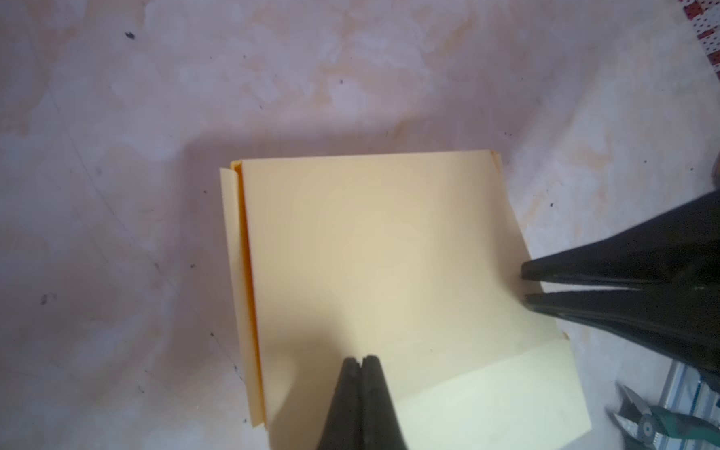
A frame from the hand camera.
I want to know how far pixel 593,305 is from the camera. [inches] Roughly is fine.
4
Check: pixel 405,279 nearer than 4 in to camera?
no
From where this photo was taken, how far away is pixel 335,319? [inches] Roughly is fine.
4
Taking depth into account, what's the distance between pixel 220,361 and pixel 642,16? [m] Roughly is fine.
0.53
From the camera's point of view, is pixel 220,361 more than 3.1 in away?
yes
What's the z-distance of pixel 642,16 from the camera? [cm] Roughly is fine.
31
